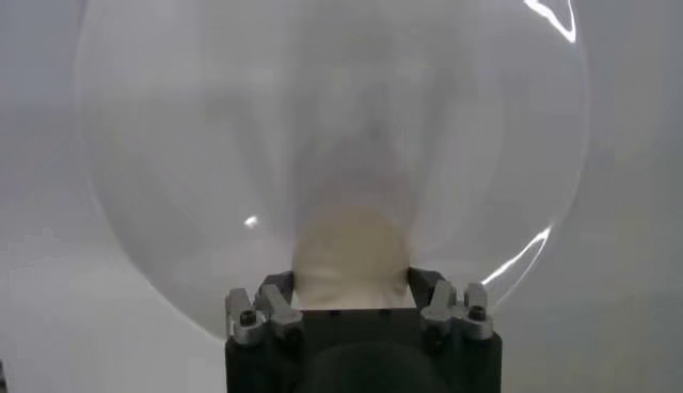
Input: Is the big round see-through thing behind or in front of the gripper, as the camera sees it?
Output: Behind
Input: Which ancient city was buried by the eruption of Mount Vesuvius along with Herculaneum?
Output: Pompeii
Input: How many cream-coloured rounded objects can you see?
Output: Just one
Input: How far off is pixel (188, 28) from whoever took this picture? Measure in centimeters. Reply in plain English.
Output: About 21.0 centimetres from the camera.
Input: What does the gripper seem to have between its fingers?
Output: It seems to have a pale, rounded, cream-coloured object between its fingers.
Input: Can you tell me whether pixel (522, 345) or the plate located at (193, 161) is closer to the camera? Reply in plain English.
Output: The plate located at (193, 161) sits closer.
